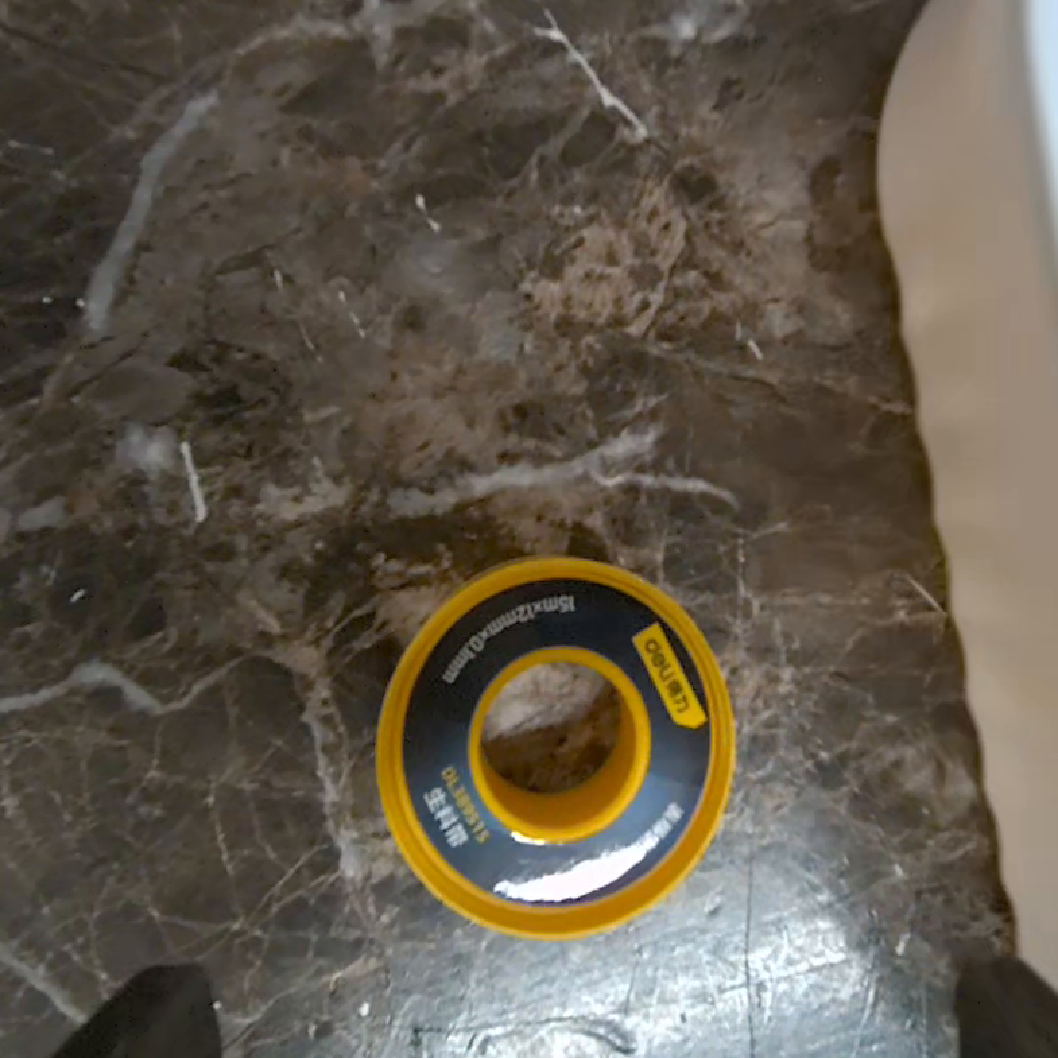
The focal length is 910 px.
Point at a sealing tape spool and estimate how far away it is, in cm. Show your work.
Pixel: (547, 867)
Endpoints: (510, 931), (602, 565)
Size in the image = sqrt((602 - 510)^2 + (931 - 565)^2) = 377 px
Actual size ≈ 5.6 cm
Depth = focal length * actual size / size in the image = 910 * 5.6 / 377 = 13.5 cm
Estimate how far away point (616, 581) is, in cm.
14.3
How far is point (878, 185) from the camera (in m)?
0.161
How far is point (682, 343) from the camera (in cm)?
16.0
